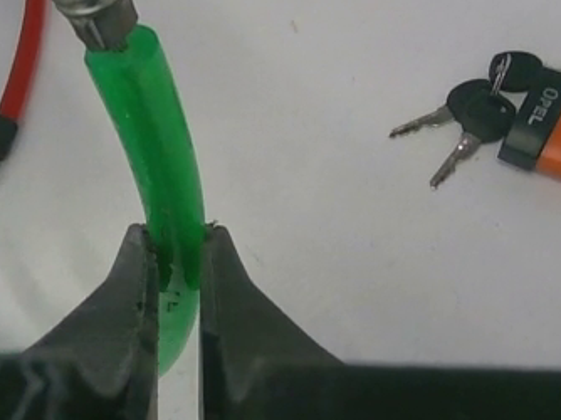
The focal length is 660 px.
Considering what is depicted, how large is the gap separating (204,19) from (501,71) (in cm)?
17.7

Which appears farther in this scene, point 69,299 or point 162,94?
point 69,299

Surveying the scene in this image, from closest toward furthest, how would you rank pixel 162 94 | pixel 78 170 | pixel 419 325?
pixel 162 94 < pixel 419 325 < pixel 78 170

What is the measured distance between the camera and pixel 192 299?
137 mm

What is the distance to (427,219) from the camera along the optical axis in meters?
0.316

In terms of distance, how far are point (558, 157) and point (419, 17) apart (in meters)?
0.114

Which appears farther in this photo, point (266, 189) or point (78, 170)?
point (78, 170)

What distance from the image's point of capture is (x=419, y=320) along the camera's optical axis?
0.980 ft

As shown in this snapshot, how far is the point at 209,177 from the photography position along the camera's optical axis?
350mm

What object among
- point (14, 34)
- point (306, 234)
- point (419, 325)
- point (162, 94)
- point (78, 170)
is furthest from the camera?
point (14, 34)

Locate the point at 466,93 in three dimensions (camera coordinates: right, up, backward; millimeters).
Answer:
(89, 57, -330)

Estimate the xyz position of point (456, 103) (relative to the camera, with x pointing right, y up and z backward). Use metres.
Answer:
(0.085, 0.053, -0.330)

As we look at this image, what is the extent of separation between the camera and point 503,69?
31.6 centimetres

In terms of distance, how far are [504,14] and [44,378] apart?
0.360 metres

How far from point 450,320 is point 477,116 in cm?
9.6

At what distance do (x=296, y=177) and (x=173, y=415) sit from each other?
0.426 feet

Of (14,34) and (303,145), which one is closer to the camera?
(303,145)

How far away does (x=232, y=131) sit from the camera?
35.8cm

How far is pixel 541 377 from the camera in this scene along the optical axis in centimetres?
3.7

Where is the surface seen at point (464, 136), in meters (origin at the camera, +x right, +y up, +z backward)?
(0.087, 0.035, -0.324)

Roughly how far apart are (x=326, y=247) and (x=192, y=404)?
9.6cm

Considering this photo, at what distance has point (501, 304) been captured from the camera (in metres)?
0.295

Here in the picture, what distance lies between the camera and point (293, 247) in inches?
12.76
